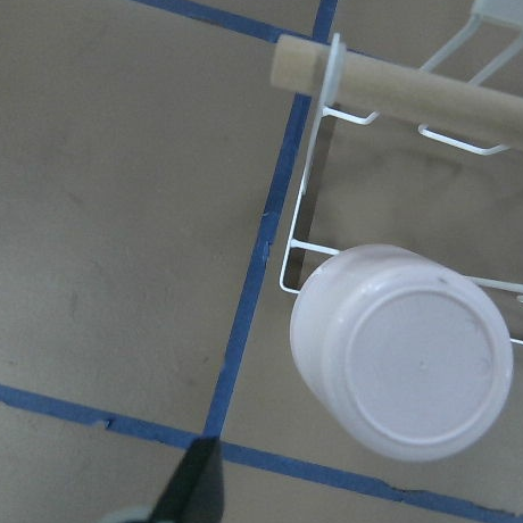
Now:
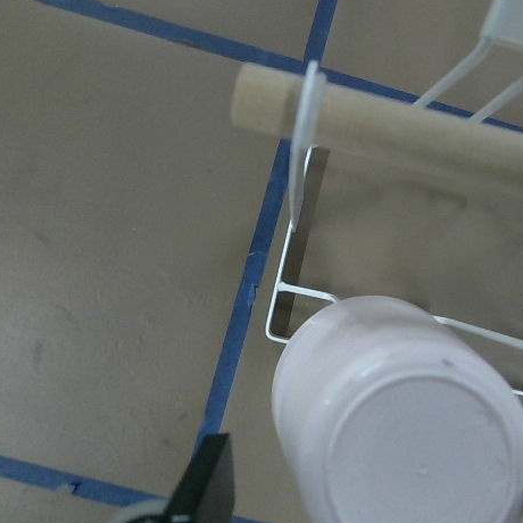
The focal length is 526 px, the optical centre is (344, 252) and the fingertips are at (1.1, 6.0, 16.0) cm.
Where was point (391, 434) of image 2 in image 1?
[397, 337]
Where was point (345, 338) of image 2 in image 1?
[356, 269]
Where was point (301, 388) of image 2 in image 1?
[320, 310]
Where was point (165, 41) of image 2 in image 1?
[185, 18]
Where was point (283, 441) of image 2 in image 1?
[302, 361]
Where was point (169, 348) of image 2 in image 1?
[193, 299]
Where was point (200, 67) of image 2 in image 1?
[218, 42]
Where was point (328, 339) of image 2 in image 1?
[341, 272]
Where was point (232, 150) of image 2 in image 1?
[247, 119]
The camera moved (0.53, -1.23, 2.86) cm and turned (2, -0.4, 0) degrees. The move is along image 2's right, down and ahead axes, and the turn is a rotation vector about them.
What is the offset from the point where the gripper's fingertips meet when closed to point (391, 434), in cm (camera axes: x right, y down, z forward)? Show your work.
Same point in image 1: (397, 337)
Lens distortion: small
With the camera's turn undone = (397, 337) rotated by (-2, 0.4, 0) degrees = (401, 356)
Shift in y = 356 - 434 = -78 px
Pixels from centre = 356 - 252 = 104 px
Depth = (focal length * move down - pixels from centre * move ahead) / shift = (526 * (-1.23) - 104 * 2.86) / (-78) = (-646.98 - 297.44) / (-78) = -944.42 / (-78) = 12.1 cm
Right of the camera = (x - centre x) * depth / focal length = (391 - 344) * 12.1 / 526 = 1.1 cm
Down from the camera = (y - centre y) * depth / focal length = (434 - 252) * 12.1 / 526 = 4.2 cm
Offset = (right, down, depth) - fingertips = (1.1, 4.2, 12.1) - (1.1, 6.0, 16.0) = (0.0, -1.8, -3.9) cm
Between the fingers? no
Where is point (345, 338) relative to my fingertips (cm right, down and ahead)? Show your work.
Same point in image 1: (356, 269)
Lens distortion: small
With the camera's turn undone = (356, 269) rotated by (-2, 0.4, 0) degrees = (360, 287)
Shift in y = 287 - 338 = -51 px
Pixels from centre = 287 - 252 = 35 px
Depth = (focal length * move down - pixels from centre * move ahead) / shift = (526 * (-1.23) - 35 * 2.86) / (-51) = (-646.98 - 100.1) / (-51) = -747.08 / (-51) = 14.6 cm
Right of the camera = (x - centre x) * depth / focal length = (345 - 344) * 14.6 / 526 = 0.0 cm
Down from the camera = (y - centre y) * depth / focal length = (338 - 252) * 14.6 / 526 = 2.4 cm
Offset = (right, down, depth) - fingertips = (0.0, 2.4, 14.6) - (1.1, 6.0, 16.0) = (-1.1, -3.6, -1.4) cm
Between the fingers? no
